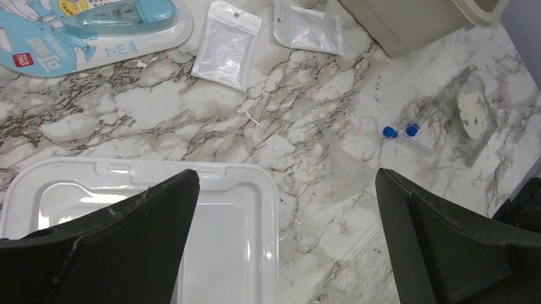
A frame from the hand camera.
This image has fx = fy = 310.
the white lid seen at 67,186 L/R of the gripper	left
TCP lateral offset to the beige bin seen at 412,2 (centimeters)	right 13.5
end effector to the white lid seen at 67,186 axial (centimeters)	4.5
fingertip advance needed to reach the beige bin seen at 412,2 (centimeters)	26.5
